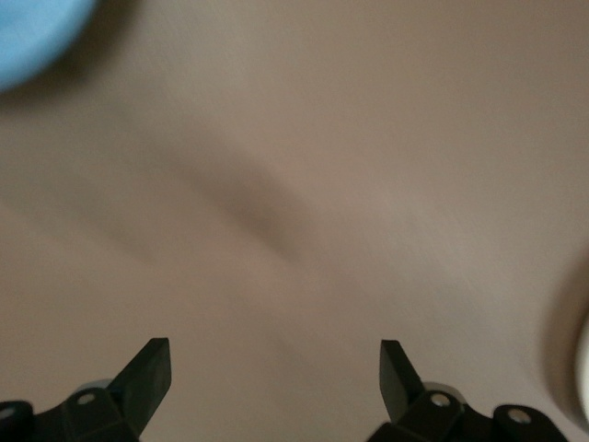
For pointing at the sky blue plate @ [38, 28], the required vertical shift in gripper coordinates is up.
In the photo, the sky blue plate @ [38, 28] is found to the left of the gripper.
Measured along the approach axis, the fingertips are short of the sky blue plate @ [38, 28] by 4.0 cm.
